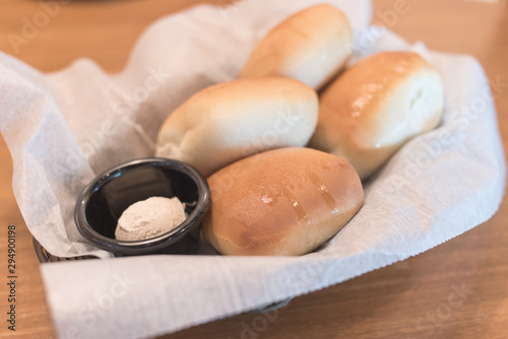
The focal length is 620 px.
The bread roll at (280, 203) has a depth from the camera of 29 cm.
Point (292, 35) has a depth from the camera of 37 cm.
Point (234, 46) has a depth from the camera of 43 cm.
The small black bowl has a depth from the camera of 33 cm.
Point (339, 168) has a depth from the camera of 31 cm.
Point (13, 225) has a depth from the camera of 34 cm.
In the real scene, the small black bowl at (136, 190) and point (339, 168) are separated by 11 cm, point to point.
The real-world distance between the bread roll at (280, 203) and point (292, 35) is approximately 12 cm.
